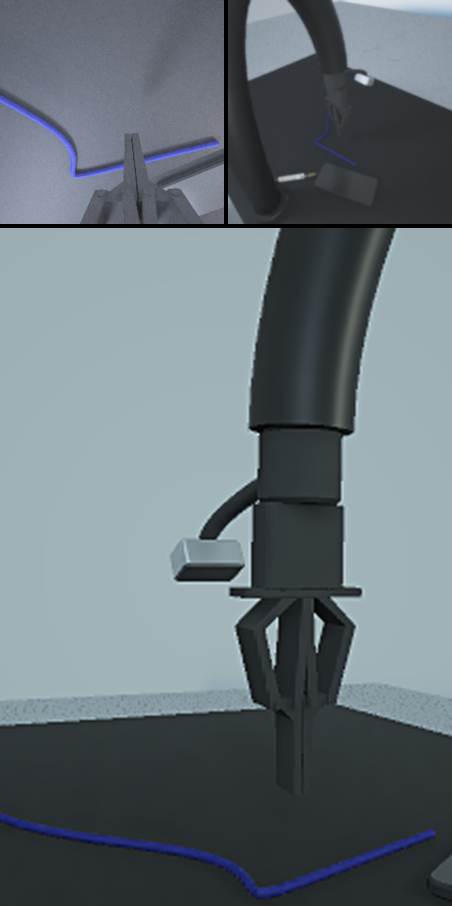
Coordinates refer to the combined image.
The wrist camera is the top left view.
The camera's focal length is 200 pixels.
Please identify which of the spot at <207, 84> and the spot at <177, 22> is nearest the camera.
the spot at <177, 22>
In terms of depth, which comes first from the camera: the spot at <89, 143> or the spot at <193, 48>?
the spot at <193, 48>
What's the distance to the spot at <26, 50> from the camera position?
16.1 centimeters
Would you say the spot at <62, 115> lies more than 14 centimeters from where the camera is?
yes
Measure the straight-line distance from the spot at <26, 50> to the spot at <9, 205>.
19.2 centimeters
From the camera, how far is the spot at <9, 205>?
24.7 centimeters
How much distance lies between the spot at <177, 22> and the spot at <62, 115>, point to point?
12.6 centimeters
